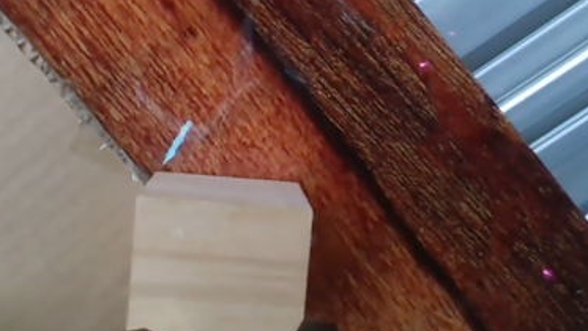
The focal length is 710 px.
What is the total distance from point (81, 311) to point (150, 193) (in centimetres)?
8.9

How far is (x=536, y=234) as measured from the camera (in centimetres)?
31.1

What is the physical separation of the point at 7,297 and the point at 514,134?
0.23 meters

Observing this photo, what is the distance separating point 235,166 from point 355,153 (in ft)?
0.17

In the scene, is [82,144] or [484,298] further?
[484,298]

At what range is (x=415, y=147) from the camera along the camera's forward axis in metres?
0.30

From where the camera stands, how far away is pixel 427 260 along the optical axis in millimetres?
311

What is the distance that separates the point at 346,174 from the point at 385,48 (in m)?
0.06

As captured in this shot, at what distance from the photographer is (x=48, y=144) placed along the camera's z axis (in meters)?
0.29

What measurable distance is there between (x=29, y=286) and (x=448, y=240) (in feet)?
0.59

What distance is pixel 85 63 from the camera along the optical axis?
29.3cm

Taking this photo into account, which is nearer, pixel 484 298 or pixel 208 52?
pixel 208 52

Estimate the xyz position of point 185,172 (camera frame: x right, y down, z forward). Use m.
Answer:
(-0.046, 0.003, 0.302)

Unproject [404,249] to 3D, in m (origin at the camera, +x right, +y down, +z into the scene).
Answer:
(0.047, 0.036, 0.310)

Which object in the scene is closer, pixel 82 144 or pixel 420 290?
pixel 82 144

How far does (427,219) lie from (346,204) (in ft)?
0.12

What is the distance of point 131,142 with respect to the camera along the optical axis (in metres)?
0.30

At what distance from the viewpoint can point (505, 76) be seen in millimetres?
301

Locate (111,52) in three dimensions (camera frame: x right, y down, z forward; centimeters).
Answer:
(-7.6, -4.7, 29.2)

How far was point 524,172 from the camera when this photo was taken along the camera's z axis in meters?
0.31

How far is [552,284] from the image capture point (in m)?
0.32
